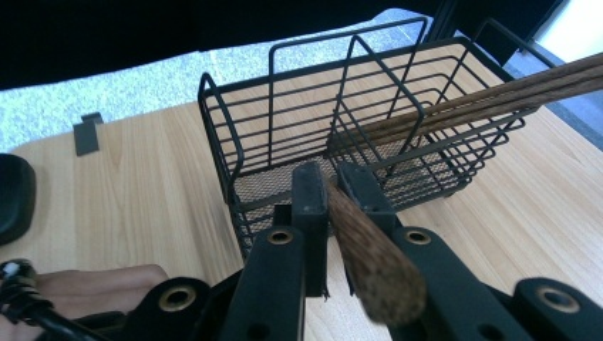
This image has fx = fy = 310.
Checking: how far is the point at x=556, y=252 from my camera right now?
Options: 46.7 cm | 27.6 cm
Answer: 27.6 cm
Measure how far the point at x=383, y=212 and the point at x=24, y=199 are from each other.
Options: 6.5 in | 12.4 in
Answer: 12.4 in
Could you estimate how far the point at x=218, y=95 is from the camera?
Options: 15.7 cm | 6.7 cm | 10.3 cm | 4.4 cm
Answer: 15.7 cm
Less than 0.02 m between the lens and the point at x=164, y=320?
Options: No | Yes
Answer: No
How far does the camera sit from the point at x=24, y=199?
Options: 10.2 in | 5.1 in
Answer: 10.2 in
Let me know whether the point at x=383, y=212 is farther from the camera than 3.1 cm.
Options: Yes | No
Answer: Yes
